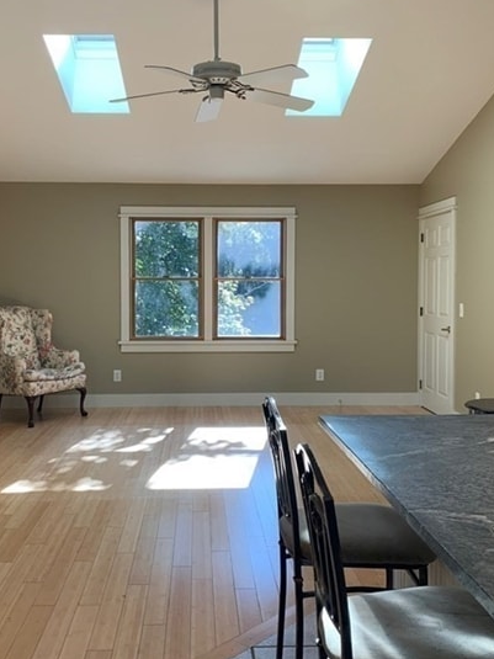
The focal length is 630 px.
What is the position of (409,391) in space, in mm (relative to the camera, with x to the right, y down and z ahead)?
(1850, 696, 7239)

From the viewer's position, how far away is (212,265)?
7.08 meters

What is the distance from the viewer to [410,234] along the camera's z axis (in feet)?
23.4

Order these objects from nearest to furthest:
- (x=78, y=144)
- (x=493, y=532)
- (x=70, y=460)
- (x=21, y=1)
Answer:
(x=493, y=532), (x=21, y=1), (x=70, y=460), (x=78, y=144)

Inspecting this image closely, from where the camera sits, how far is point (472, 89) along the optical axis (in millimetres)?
5273

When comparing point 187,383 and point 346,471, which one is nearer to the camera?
point 346,471

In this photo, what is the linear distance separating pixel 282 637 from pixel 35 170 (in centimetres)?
572

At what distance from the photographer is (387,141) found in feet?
20.2

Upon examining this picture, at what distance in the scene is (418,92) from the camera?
537 centimetres

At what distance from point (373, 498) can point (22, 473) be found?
8.41 ft

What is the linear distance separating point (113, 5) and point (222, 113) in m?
1.58

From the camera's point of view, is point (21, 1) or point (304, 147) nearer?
point (21, 1)

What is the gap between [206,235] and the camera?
277 inches

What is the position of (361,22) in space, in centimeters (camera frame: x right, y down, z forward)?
(84, -226, 453)

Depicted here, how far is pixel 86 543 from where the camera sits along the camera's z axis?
3.49 m

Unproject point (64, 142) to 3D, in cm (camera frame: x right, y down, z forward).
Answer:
(-180, -185, 606)

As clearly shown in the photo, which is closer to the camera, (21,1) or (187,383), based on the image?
(21,1)

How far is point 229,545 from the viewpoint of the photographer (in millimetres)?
3510

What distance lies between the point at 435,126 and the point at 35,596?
511 cm

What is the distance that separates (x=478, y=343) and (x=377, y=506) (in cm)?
393

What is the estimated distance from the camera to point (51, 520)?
12.5 ft

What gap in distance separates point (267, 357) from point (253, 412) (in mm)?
678

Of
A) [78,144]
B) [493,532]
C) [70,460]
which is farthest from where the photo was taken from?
[78,144]
